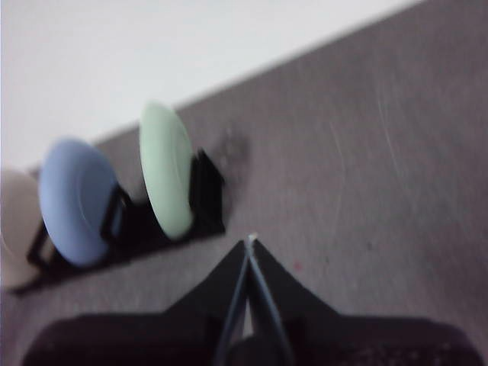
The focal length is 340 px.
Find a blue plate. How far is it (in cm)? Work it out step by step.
Location: (78, 179)
Edges: (67, 260), (84, 143)
Apparent size = √((84 − 67)² + (260 − 143)²) = 118 px
Real size ≈ 16.8 cm
Distance = focal length × real size / apparent size = 340 × 16.8 / 118 = 48.4 cm
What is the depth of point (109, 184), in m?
0.55
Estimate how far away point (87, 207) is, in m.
0.48
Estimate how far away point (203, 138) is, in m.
0.69
